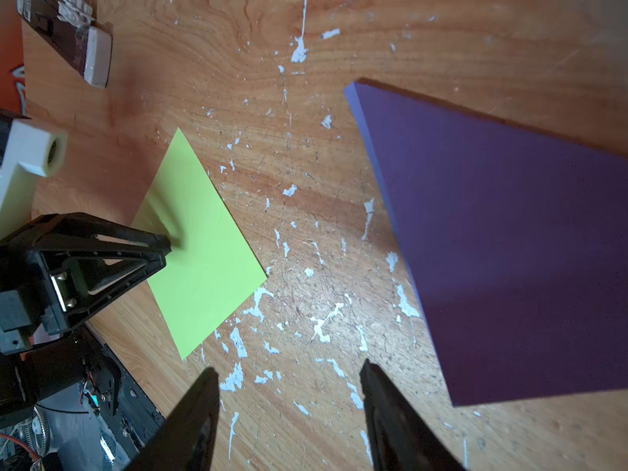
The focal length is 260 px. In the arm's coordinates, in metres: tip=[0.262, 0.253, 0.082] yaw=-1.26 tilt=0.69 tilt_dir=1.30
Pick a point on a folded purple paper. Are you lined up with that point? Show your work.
Folded purple paper: pixel (533, 244)
Where the gripper would land if it went straight down: (361, 314)
Offset right in the image ≈ 0.071 m
Offset up in the image ≈ 0.044 m
Image right, in the arm's axes = (cos(yaw), sin(yaw)) = (cos(-1.26), sin(-1.26)) = (0.306, -0.952)
Image up, in the arm's axes = (-sin(yaw), cos(yaw)) = (0.952, 0.306)
Move = offset right · image right + offset up · image up = 0.071 · (0.306, -0.952) + 0.044 · (0.952, 0.306) = (0.064, -0.054) m
Goal = tip + move = (0.262, 0.253) + (0.064, -0.054) = (0.326, 0.199) m
Distance to move = √(0.064² + (-0.054)²) = 0.084 m
Lined up (within 0.02 m)? 0.084 ≥ 0.02, so no
